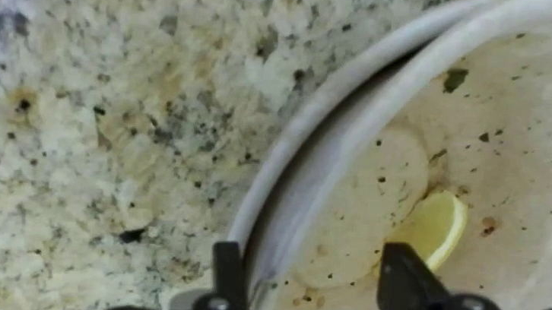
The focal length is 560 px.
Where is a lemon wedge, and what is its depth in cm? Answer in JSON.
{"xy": [429, 230], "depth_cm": 27.2}
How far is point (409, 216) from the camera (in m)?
0.278
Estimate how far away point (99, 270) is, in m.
0.238
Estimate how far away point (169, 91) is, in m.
0.212
